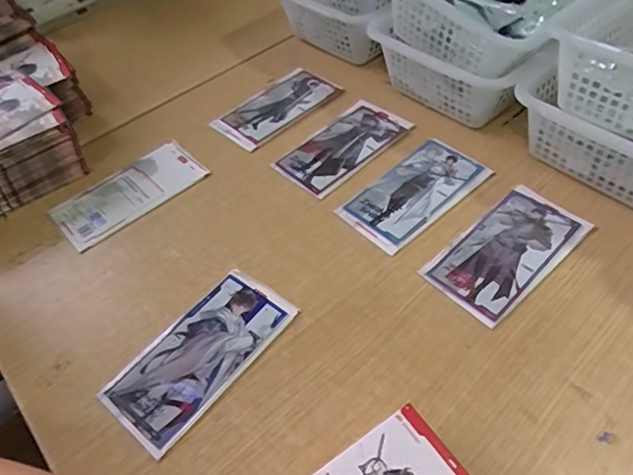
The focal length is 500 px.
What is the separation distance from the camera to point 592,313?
43.5 cm

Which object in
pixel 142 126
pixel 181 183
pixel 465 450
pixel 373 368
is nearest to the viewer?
pixel 465 450

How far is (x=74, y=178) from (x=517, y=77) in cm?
51.7

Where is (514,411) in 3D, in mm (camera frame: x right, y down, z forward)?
(152, 134, 385)

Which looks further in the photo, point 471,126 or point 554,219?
point 471,126

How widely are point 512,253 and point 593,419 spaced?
16.0 cm

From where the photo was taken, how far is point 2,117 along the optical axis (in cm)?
55.2

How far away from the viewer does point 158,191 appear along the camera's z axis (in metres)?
0.572

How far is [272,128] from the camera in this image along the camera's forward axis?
2.075 feet

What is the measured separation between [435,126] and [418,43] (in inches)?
3.90

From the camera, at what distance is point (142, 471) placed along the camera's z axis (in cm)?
37.7

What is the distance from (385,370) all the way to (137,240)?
293mm

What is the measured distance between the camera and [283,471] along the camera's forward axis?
37.0 centimetres

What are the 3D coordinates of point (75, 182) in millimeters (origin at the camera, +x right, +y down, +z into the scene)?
(-290, -66, 604)

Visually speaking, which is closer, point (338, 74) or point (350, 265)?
point (350, 265)

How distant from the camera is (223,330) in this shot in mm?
445

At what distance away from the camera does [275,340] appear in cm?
43.8

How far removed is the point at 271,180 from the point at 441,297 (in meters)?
0.232

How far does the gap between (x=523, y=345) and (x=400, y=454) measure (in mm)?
155

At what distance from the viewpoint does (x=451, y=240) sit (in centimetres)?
49.3

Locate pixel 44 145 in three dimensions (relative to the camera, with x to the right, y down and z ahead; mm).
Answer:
(-297, -101, 548)

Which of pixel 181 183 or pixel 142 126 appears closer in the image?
pixel 181 183

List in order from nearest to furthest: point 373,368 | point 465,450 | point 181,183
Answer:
point 465,450 < point 373,368 < point 181,183
